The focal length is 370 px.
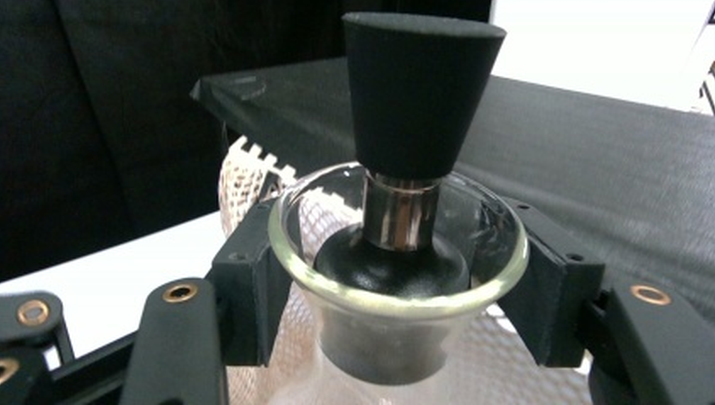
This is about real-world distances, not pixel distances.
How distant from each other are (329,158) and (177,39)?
1068 millimetres

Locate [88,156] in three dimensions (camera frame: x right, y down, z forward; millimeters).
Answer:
(-723, -123, 979)

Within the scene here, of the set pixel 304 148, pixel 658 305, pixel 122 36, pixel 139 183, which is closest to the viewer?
pixel 658 305

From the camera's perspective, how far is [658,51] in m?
1.259

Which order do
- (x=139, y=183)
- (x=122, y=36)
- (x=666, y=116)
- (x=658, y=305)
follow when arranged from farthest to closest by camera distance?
(x=139, y=183), (x=122, y=36), (x=666, y=116), (x=658, y=305)

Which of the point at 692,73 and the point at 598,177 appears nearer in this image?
the point at 598,177

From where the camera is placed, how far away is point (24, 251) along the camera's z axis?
961 millimetres

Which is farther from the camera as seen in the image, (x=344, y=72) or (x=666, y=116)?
(x=344, y=72)

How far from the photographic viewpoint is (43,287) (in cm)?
37.8

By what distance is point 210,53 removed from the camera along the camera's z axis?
1.085 m

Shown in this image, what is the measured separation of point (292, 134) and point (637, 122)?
0.639 feet

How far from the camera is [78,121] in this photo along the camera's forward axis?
93.5 centimetres

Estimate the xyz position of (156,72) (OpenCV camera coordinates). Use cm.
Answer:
(-55.6, -36.2, 101.0)

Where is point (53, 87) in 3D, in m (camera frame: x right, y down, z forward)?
(-0.734, -0.278, 0.878)

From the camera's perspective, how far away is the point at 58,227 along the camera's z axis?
3.254 ft

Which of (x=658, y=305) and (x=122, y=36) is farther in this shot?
(x=122, y=36)

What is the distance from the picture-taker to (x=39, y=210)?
3.119 feet

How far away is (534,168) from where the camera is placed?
15.0 centimetres

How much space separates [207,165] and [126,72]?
1.156ft

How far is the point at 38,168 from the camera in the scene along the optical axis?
917 mm

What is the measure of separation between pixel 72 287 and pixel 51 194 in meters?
0.772

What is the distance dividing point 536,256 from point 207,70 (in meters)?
1.205

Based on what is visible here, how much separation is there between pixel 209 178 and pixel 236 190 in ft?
3.731
